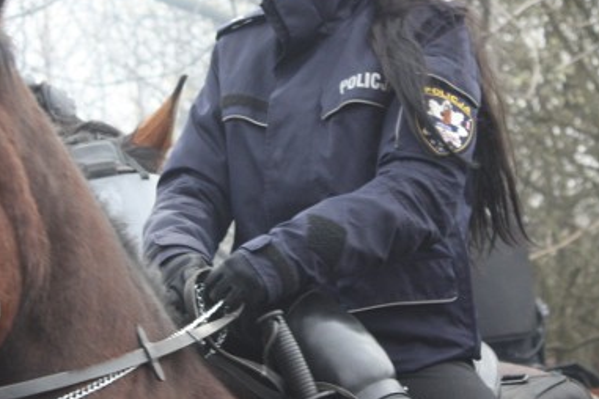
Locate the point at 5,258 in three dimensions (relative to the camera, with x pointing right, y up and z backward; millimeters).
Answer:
(-491, -99, -2642)

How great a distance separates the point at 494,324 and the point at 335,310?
3.81 meters

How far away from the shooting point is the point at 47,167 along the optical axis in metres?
2.85

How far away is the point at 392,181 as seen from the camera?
3.16m

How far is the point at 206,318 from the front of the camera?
10.0 ft

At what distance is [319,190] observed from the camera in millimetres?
3300

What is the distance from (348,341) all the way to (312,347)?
0.07m

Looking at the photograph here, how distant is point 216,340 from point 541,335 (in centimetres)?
434

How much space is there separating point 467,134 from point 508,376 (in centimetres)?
143

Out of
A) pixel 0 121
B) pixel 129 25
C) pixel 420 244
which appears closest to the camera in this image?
pixel 0 121

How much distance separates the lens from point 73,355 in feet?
9.21

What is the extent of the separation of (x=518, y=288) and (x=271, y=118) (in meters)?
3.83

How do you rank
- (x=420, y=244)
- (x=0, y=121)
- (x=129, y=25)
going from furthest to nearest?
(x=129, y=25) > (x=420, y=244) > (x=0, y=121)

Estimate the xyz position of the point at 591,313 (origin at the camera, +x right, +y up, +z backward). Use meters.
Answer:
(2.28, -0.89, -12.47)

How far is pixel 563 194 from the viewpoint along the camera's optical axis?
39.8 ft

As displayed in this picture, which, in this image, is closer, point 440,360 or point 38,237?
point 38,237

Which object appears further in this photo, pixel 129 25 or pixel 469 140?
pixel 129 25

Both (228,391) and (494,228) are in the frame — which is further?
(494,228)

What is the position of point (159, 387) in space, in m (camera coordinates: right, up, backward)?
(-0.26, -0.35, -2.92)

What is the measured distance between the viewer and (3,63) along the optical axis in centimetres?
282

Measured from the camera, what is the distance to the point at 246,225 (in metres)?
3.49

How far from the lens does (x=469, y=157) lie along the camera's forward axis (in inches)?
130

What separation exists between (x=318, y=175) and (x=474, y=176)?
0.56m
